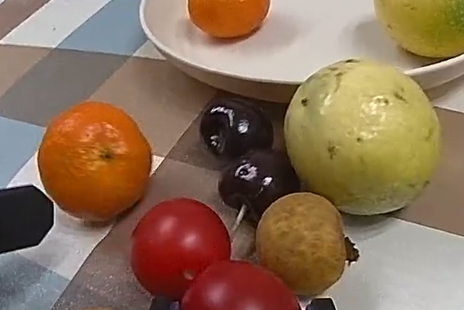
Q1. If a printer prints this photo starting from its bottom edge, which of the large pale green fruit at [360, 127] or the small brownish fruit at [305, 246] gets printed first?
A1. the small brownish fruit

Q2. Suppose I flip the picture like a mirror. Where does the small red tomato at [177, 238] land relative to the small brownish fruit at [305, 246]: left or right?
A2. right

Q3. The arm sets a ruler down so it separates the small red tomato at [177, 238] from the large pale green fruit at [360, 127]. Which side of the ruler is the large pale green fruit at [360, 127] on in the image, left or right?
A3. right

